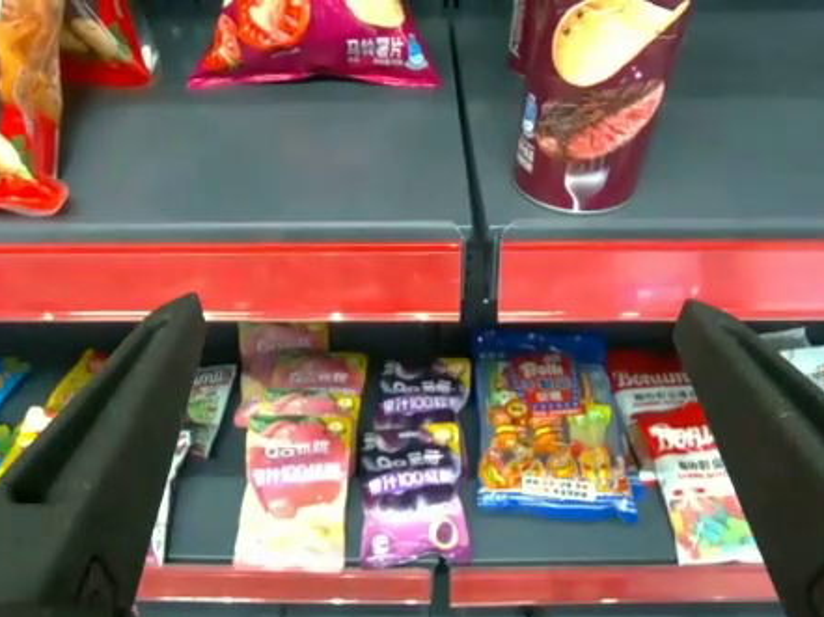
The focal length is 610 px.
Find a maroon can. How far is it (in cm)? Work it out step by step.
Location: (604, 43)
Edges: (526, 99), (658, 108)
Apparent size = √((658 − 526)² + (108 − 99)²) = 132 px
True size ≈ 6.0 cm
Depth = focal length × true size / apparent size = 610 × 6.0 / 132 = 27.7 cm
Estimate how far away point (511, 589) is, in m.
0.61
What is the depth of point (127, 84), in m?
0.43
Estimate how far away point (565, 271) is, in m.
0.29
